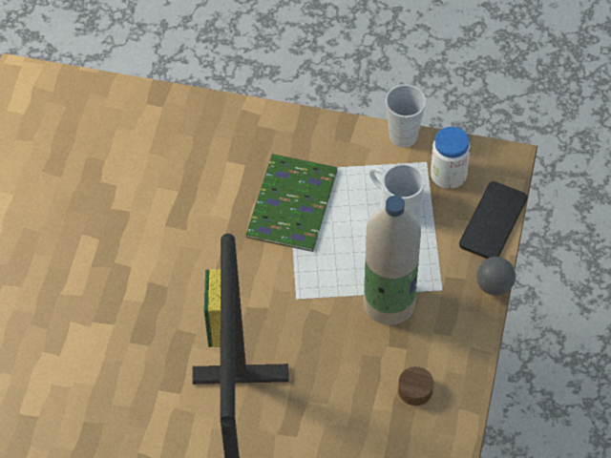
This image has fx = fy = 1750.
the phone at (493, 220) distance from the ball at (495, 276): 0.5 ft
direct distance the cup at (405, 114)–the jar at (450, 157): 0.6 ft
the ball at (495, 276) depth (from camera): 9.6 ft
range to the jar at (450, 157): 9.9 ft
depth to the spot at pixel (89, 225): 10.1 ft
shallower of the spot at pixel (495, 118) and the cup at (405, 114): the cup at (405, 114)
